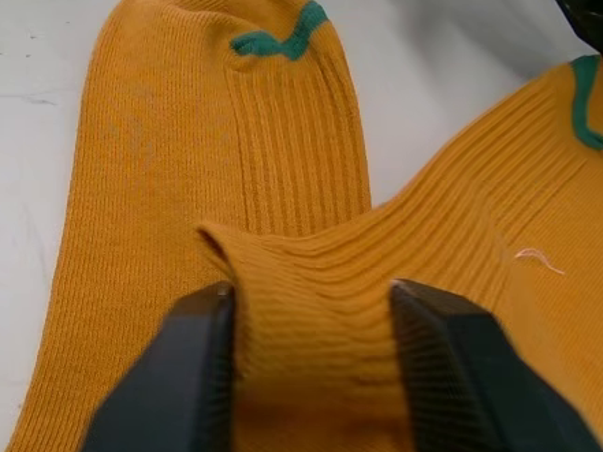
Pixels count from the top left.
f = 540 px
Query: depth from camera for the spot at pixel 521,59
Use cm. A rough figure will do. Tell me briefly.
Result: I'd estimate 21 centimeters.
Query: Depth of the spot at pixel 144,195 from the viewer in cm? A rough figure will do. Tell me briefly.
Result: That's 12 centimeters.
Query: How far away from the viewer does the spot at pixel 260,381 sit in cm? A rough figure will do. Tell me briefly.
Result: Around 9 centimeters.
